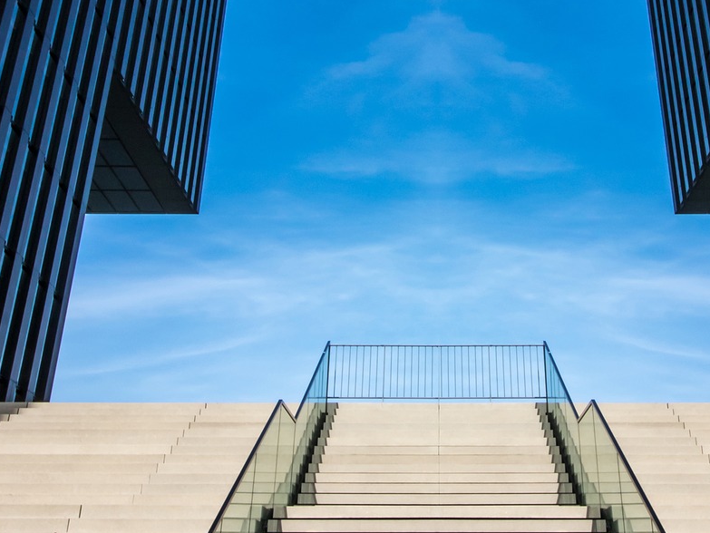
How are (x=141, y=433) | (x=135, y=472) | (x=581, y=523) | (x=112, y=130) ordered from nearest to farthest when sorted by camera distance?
(x=581, y=523), (x=135, y=472), (x=141, y=433), (x=112, y=130)

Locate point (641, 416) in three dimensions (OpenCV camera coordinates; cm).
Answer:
(431, 226, 1234)

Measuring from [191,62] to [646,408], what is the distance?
85.8ft

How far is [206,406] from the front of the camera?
13.5 meters

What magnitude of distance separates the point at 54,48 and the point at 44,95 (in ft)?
4.52

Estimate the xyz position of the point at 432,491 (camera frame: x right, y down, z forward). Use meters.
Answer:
(0.88, 2.56, 9.54)

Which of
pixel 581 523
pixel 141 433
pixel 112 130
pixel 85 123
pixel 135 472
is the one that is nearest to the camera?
pixel 581 523

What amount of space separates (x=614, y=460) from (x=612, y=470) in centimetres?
12

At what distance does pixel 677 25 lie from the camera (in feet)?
107

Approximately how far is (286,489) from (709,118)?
81.3 ft

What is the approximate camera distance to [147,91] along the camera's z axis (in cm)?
2899

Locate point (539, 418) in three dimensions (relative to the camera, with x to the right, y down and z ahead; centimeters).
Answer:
(285, 234, 1279)

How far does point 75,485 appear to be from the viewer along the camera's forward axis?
959 centimetres

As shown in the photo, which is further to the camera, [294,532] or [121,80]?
[121,80]

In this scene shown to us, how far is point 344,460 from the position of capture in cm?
1093

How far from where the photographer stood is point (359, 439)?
11928 millimetres

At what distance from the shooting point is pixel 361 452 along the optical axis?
1122 cm

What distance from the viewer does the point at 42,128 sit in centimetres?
2158

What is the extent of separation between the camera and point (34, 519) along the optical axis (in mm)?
8508

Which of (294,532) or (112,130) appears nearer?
(294,532)

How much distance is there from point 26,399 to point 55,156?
20.4 feet

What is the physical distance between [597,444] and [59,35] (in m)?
18.8

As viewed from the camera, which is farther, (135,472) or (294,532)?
(135,472)
